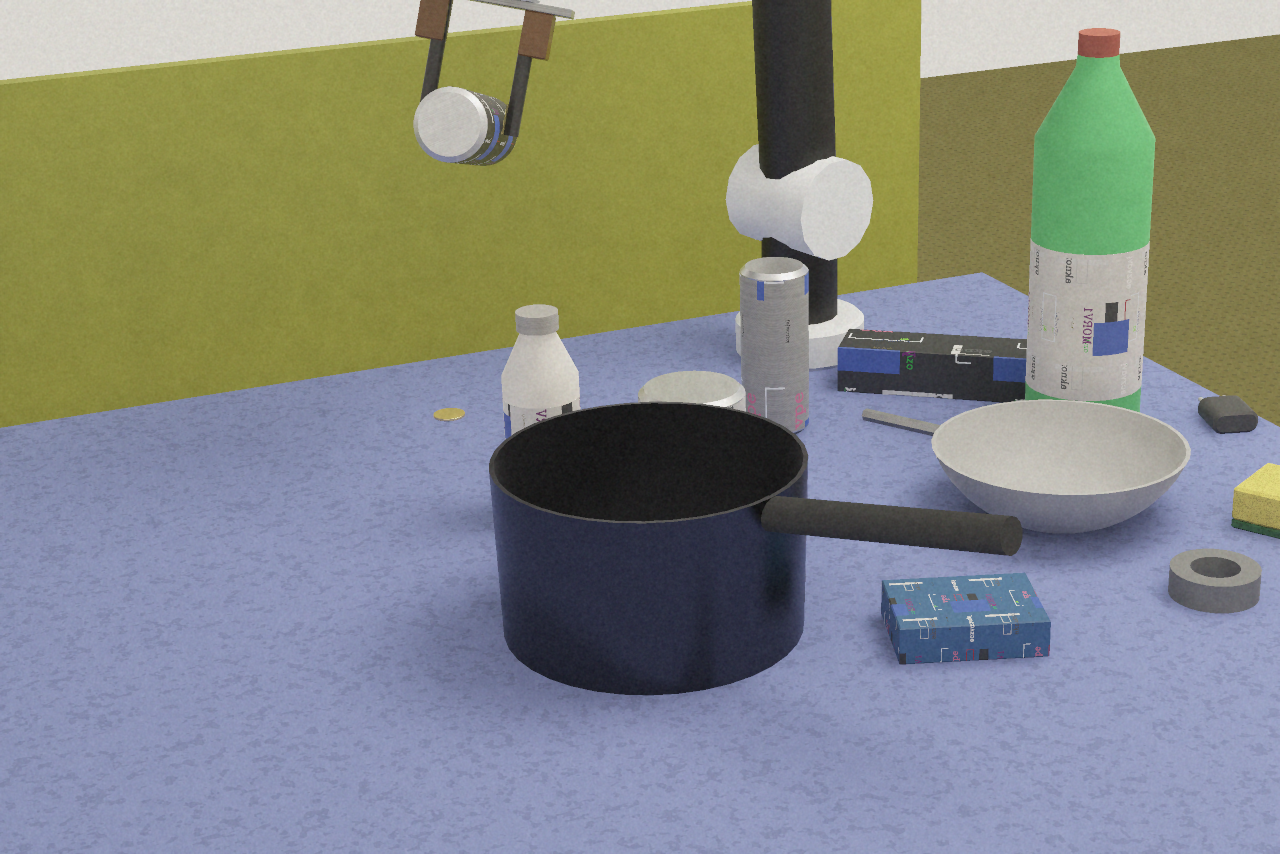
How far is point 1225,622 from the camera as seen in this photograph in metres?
1.347

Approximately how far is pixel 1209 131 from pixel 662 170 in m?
4.216

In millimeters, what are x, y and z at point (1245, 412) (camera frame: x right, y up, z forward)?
(466, 11, 1637)

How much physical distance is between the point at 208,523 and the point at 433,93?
352mm

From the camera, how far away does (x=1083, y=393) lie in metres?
1.605

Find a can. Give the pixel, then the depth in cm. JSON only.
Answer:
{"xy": [775, 340], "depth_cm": 163.2}

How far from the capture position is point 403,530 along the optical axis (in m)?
1.522

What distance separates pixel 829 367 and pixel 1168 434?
1.186 feet

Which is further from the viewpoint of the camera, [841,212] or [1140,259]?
[841,212]

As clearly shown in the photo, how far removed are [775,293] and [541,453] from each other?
0.984ft

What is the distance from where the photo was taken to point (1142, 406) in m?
1.702

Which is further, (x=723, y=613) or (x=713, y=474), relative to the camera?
(x=713, y=474)

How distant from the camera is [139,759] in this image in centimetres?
123.1

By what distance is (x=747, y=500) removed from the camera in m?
1.417

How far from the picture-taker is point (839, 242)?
70.09 inches

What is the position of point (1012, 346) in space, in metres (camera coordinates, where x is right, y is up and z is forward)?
(0.303, 0.066, 1.729)

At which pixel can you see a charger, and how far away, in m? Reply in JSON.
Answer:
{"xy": [1227, 414], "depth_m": 1.635}

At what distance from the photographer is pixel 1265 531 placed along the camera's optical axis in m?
1.464

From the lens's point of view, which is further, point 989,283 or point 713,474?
point 989,283
